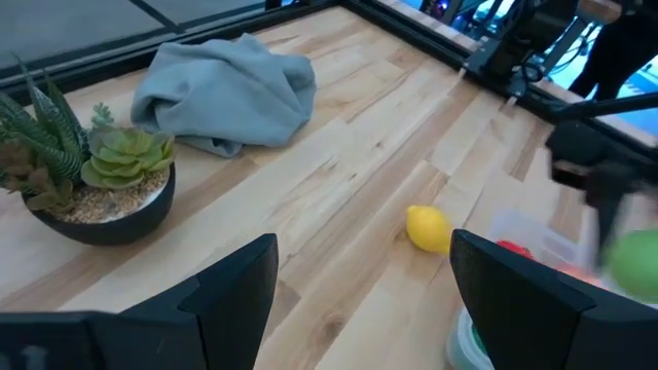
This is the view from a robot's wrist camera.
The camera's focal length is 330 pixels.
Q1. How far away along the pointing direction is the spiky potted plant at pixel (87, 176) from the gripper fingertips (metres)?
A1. approx. 0.13 m

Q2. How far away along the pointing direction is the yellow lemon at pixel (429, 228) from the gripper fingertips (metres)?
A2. approx. 0.21 m

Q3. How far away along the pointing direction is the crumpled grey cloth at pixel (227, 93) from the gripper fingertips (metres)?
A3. approx. 0.28 m

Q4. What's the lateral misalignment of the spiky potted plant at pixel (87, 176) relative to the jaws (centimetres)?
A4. left: 19 cm

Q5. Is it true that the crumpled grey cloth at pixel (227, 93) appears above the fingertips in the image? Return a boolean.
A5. true

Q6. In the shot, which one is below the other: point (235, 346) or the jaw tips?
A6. point (235, 346)

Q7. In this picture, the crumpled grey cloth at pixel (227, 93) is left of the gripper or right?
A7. left

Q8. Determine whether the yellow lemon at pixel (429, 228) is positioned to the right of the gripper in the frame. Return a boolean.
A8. true

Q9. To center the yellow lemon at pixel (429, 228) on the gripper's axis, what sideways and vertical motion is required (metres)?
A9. right: 0.09 m, down: 0.10 m

